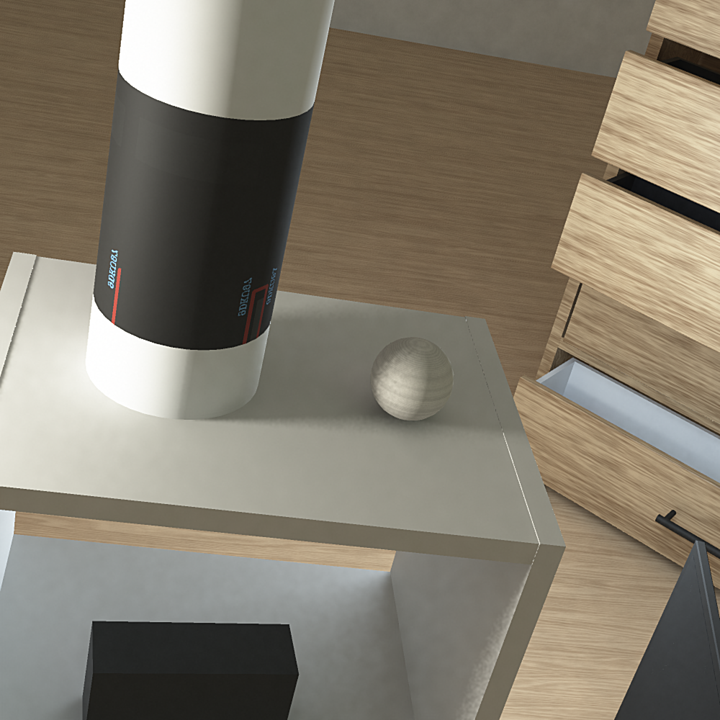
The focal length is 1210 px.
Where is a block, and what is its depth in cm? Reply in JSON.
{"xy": [189, 671], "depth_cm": 64.6}
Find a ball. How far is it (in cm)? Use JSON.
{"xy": [412, 379], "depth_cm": 59.8}
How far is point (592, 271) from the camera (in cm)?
153.7
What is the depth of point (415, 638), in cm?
75.2
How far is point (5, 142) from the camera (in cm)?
235.0
